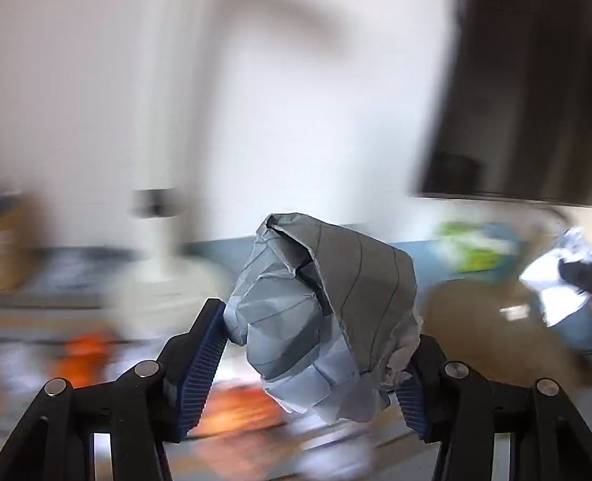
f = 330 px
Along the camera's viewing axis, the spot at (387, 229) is 62.7 cm out.
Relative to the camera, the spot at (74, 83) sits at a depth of 31.4 cm.
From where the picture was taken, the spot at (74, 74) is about 30.8 cm away.
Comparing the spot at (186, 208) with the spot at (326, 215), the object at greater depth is the spot at (326, 215).
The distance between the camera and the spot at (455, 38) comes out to 35.1 cm.
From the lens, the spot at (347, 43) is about 40.3 cm away.
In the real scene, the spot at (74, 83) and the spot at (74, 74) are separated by 1.2 cm, point to point.
